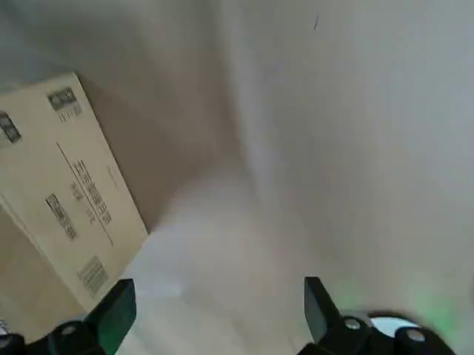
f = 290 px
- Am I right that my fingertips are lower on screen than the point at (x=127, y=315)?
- No.
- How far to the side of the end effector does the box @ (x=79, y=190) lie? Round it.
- I'd say 0.21 m to the left.
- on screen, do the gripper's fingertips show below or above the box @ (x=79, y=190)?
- In the photo, the gripper's fingertips are below the box @ (x=79, y=190).
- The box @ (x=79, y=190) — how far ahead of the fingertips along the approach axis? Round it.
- Close to 0.24 m.
